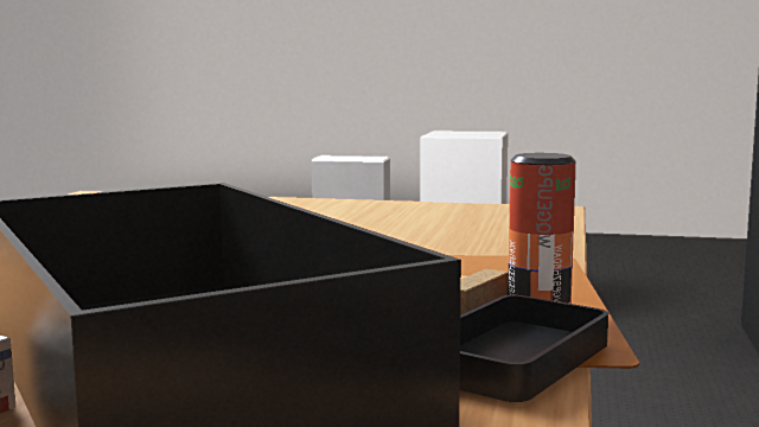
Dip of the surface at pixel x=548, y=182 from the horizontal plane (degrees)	90°
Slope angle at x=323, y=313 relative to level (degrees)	90°
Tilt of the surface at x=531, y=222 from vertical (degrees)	0°
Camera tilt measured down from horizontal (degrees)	10°
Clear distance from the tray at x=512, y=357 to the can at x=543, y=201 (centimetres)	1.4 cm
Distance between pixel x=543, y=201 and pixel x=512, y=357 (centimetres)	14.2 cm
